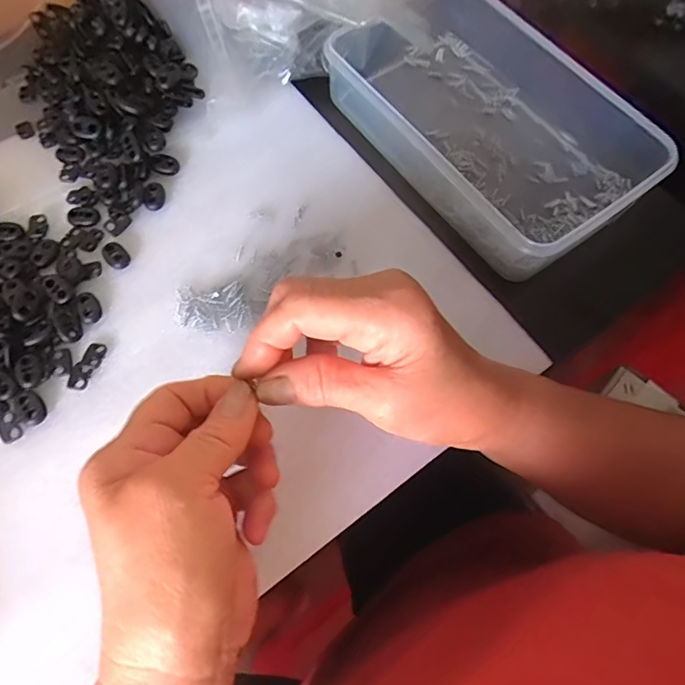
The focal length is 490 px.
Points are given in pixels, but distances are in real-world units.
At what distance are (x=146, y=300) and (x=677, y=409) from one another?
0.609 metres

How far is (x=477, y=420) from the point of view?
0.742ft

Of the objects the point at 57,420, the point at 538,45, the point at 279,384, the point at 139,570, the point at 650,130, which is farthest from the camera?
the point at 538,45

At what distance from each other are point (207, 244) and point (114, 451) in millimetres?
181

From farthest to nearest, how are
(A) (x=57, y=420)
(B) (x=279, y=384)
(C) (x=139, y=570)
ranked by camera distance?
(A) (x=57, y=420) → (B) (x=279, y=384) → (C) (x=139, y=570)

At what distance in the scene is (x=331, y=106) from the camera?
399 millimetres

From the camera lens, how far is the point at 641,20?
0.444 m

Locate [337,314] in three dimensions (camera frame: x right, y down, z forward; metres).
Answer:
(-0.002, -0.012, 0.208)

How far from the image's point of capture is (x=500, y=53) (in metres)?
0.403

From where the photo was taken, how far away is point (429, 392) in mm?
209

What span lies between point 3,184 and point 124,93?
0.107 meters

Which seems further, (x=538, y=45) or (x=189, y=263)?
(x=538, y=45)

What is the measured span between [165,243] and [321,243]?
4.22 inches

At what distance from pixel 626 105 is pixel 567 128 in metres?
0.051

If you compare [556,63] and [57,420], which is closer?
[57,420]

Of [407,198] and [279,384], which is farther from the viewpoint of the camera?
[407,198]

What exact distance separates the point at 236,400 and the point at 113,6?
33.9 centimetres

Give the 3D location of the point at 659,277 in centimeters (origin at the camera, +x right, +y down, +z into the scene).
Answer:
(23.7, -4.8, 36.8)

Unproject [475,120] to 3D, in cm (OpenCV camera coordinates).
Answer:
(10.7, -17.9, 39.9)

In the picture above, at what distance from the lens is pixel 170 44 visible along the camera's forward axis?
1.241 ft

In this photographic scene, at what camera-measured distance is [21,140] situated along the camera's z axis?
0.370m

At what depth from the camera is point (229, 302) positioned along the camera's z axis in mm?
322

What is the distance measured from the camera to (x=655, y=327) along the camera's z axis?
0.665 m
